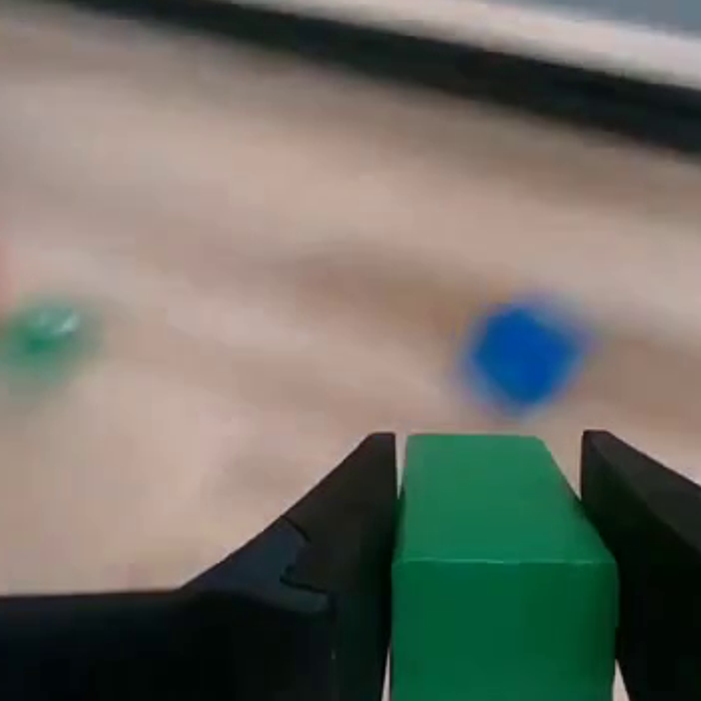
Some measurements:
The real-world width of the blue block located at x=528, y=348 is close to 37 millimeters.
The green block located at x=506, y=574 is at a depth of 75 millimeters.
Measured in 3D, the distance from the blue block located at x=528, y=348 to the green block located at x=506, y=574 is 155 millimeters.
